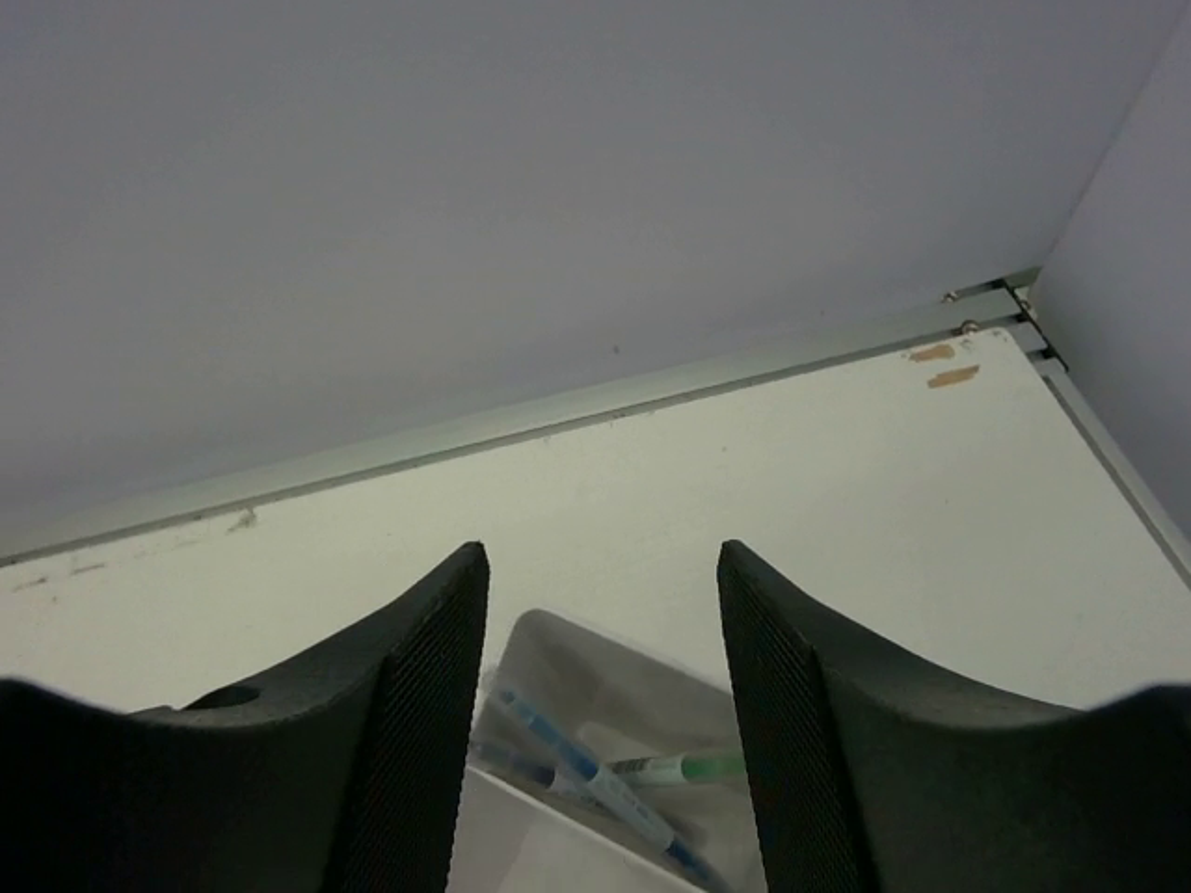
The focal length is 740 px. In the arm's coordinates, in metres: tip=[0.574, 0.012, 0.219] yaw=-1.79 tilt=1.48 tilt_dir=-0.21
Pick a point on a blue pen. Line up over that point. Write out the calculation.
Blue pen: at (577, 763)
Going straight down, the gripper lands at: (632, 663)
Gap right in the picture ≈ -0.019 m
Gap up in the picture ≈ -0.021 m
Picture right, in the arm's axes = (cos(yaw), sin(yaw)) = (cos(-1.79), sin(-1.79)) = (-0.217, -0.976)
Picture up, in the arm's axes = (-sin(yaw), cos(yaw)) = (0.976, -0.217)
Move = gap right × picture right + gap up × picture up = -0.019 × (-0.217, -0.976) + (-0.021) × (0.976, -0.217) = (-0.016, 0.023) m
Goal = tip + move = (0.574, 0.012) + (-0.016, 0.023) = (0.558, 0.035) m
Distance to move = √((-0.016)² + 0.023²) = 0.028 m
Lined up to begin with (within 0.02 m)? 0.028 ≥ 0.02, so no
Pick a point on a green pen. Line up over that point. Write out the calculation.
Green pen: at (698, 763)
Going straight down, the gripper lands at: (632, 663)
Gap right in the picture ≈ 0.018 m
Gap up in the picture ≈ -0.020 m
Picture right, in the arm's axes = (cos(yaw), sin(yaw)) = (cos(-1.79), sin(-1.79)) = (-0.217, -0.976)
Picture up, in the arm's axes = (-sin(yaw), cos(yaw)) = (0.976, -0.217)
Move = gap right × picture right + gap up × picture up = 0.018 × (-0.217, -0.976) + (-0.020) × (0.976, -0.217) = (-0.023, -0.013) m
Goal = tip + move = (0.574, 0.012) + (-0.023, -0.013) = (0.551, -0.001) m
Distance to move = √((-0.023)² + (-0.013)²) = 0.026 m
Lined up to begin with (within 0.02 m)? 0.026 ≥ 0.02, so no
